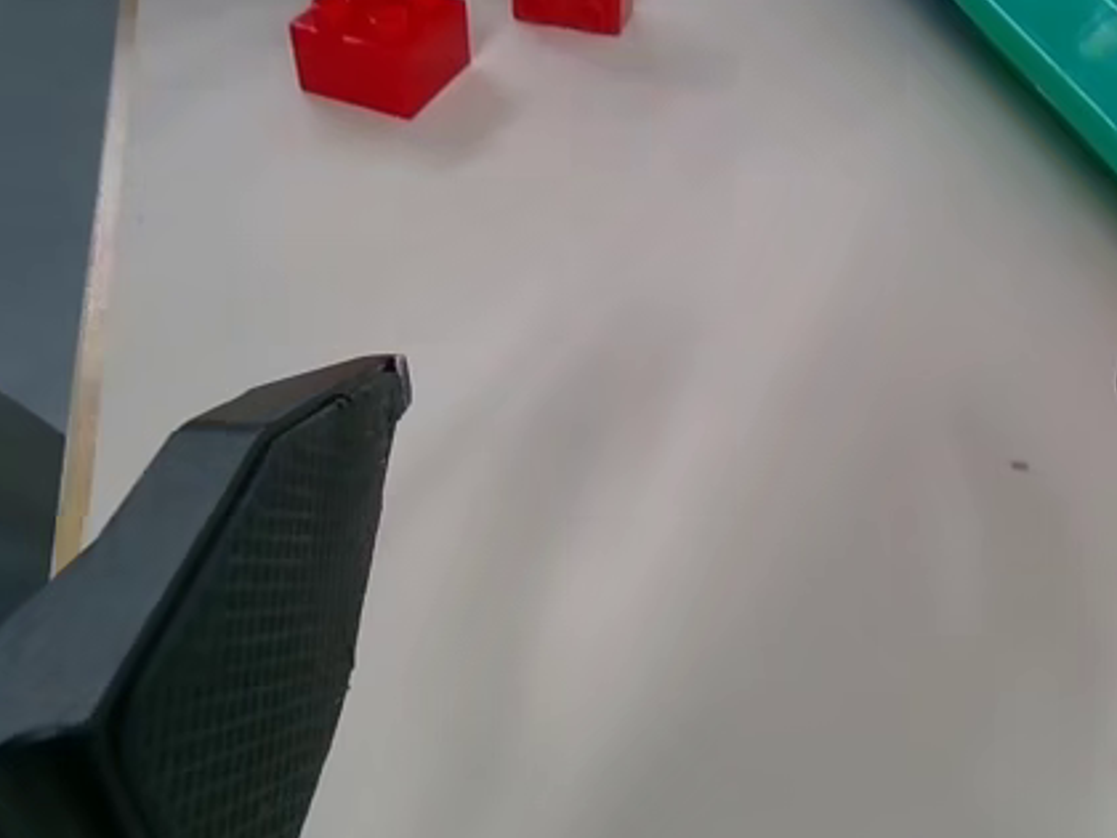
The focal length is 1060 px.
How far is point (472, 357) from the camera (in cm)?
20.1
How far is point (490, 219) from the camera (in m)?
0.23
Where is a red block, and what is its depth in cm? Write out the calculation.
Pixel: (378, 43)
Endpoints: (295, 19), (468, 63)
Apparent size = √((468 − 295)² + (63 − 19)²) = 179 px
True size ≈ 4.2 cm
Depth = focal length × true size ÷ apparent size = 1060 × 4.2 ÷ 179 = 24.9 cm
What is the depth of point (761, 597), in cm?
16.7
